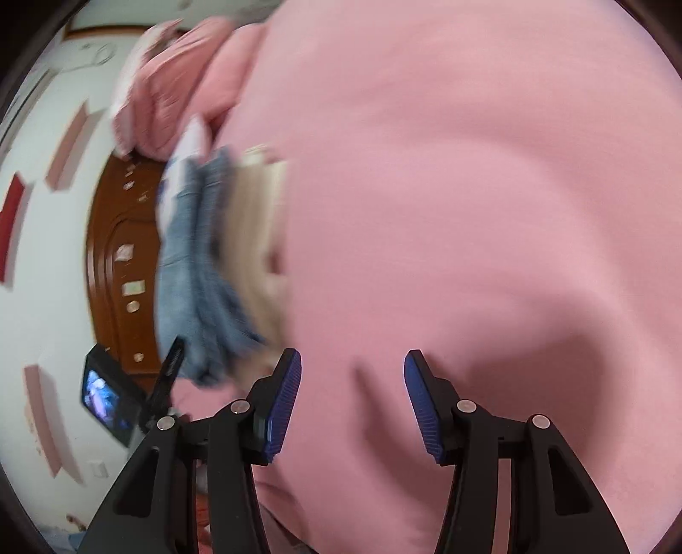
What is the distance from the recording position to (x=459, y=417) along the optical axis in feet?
0.215
